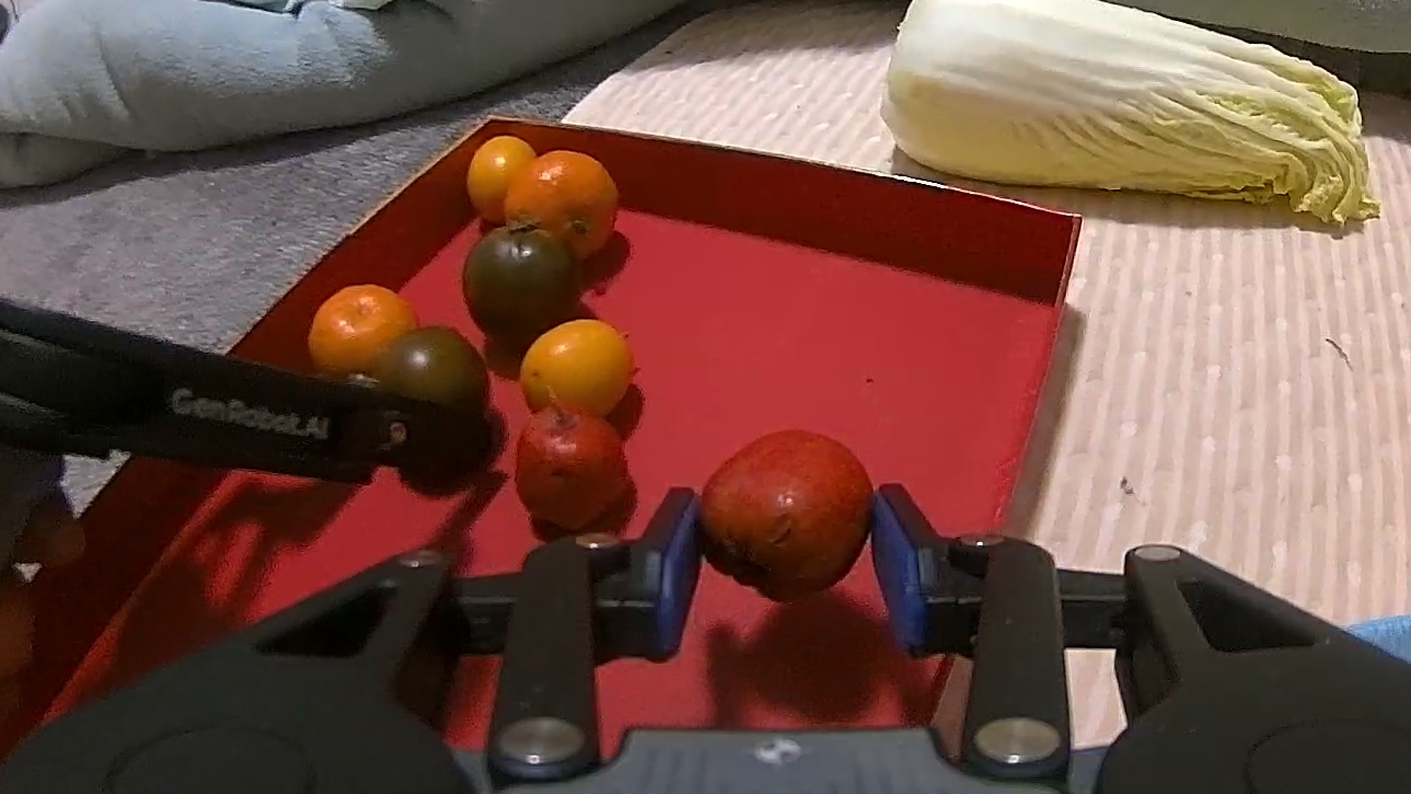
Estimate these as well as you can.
Find the distance between the napa cabbage at (1120, 101) and the red fruit at (786, 511). (Unit: cm) Roughly is fine. around 21 cm
The napa cabbage at (1120, 101) is how far from the camera (cm)? Roughly is fine. around 27 cm
Estimate how far from the lens the red fruit at (786, 511) is. (Unit: cm) Roughly is fine. around 13 cm
Width across the red fruit at (786, 511), please. (Unit: cm) Roughly is fine. around 3 cm
